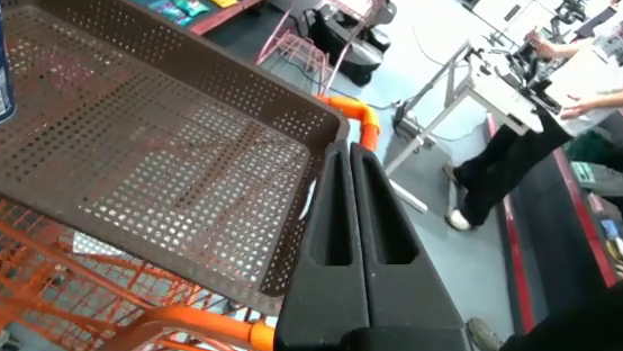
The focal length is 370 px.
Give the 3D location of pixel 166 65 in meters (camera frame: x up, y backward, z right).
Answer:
(0.167, -0.562, -0.221)

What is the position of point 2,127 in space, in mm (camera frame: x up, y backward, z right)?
(52, -410, -337)

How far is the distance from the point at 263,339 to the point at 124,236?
0.506ft

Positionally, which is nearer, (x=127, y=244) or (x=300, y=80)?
(x=127, y=244)

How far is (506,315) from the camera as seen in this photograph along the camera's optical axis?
68.70 inches

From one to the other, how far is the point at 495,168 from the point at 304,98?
153.4 cm

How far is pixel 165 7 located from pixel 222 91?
26.71 inches

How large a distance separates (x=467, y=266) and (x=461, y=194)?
0.497 meters

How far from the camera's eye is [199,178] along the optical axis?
488 millimetres

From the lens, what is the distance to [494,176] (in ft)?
5.891

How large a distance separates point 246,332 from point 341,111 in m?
0.371

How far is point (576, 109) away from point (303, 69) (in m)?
1.320

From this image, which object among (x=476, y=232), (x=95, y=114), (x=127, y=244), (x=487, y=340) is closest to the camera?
(x=127, y=244)

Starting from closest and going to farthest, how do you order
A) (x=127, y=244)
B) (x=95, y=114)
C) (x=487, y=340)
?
1. (x=127, y=244)
2. (x=95, y=114)
3. (x=487, y=340)

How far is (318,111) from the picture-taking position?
57.8 cm

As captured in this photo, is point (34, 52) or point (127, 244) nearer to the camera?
point (127, 244)

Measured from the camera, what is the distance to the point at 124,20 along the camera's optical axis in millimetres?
534

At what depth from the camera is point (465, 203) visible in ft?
6.413

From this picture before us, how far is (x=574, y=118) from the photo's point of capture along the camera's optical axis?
1497 mm

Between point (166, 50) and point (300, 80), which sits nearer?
point (166, 50)

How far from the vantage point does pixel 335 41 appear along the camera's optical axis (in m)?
2.157

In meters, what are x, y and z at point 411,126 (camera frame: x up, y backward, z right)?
(0.298, -2.229, 0.596)

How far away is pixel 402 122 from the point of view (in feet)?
7.309
